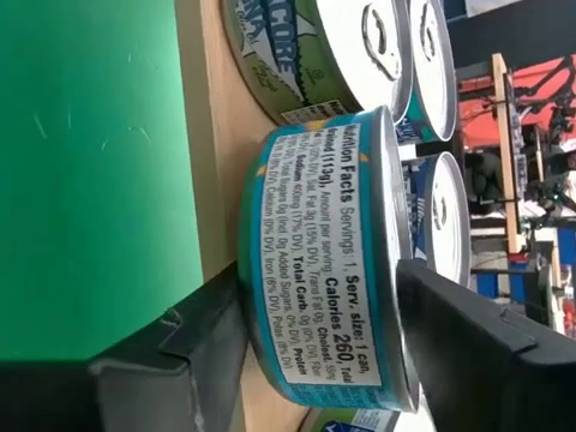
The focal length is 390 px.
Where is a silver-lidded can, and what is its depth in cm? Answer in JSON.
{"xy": [323, 226], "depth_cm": 8.8}
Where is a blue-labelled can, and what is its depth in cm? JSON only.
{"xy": [426, 126], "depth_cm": 18.9}
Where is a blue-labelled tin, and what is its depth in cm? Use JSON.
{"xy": [437, 202], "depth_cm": 19.2}
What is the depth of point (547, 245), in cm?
279.1
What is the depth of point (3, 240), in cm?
19.2
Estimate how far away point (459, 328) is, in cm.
7.3
